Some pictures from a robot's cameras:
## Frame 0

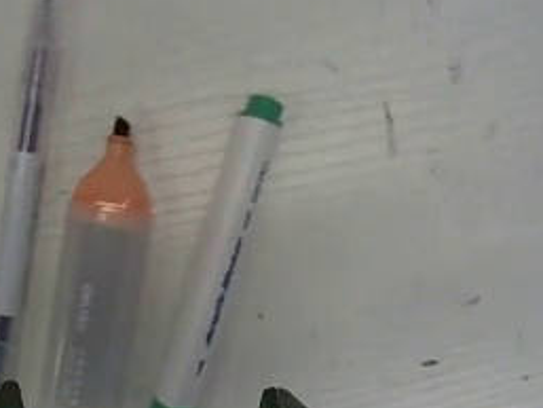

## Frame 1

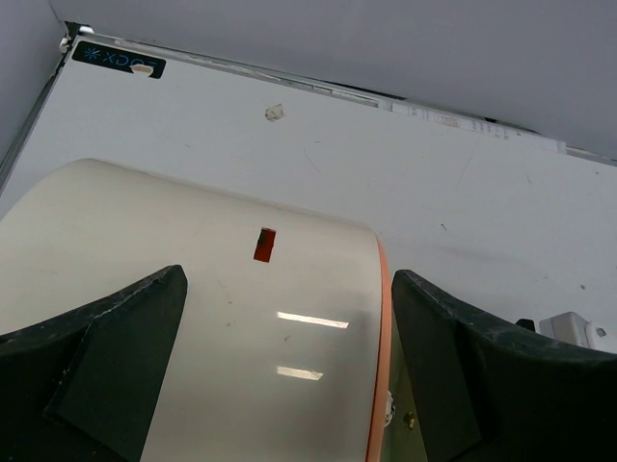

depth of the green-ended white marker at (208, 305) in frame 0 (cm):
24.3
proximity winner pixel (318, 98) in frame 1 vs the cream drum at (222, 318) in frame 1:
cream drum at (222, 318) in frame 1
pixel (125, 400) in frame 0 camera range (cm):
24.4
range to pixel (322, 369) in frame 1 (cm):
14.9
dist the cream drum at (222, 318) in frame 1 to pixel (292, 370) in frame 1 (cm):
3.4
